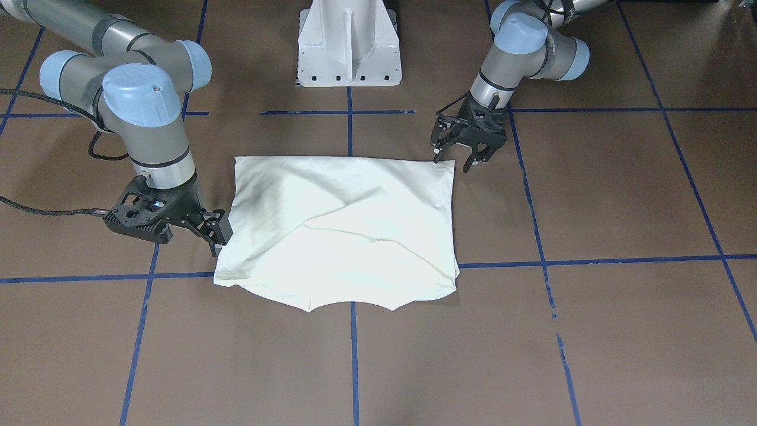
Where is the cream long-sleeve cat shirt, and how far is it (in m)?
(310, 233), 0.831 m
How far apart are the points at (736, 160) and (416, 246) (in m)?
0.832
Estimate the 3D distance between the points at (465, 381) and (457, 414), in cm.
5.7
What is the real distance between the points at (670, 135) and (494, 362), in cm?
73.5
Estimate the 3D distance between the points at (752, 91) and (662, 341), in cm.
77.8
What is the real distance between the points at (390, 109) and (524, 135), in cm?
33.5
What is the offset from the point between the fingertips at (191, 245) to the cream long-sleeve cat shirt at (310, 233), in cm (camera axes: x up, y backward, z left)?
1.7, -11.7, -18.7
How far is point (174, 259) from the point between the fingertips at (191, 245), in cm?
14.1
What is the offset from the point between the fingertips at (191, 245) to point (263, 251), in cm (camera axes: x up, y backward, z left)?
-2.0, -11.0, -9.4
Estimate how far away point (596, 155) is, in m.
0.977
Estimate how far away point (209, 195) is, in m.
0.886
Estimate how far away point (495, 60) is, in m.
0.709
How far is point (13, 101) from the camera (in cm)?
95.8
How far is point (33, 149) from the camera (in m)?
0.919
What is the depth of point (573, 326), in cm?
80.6
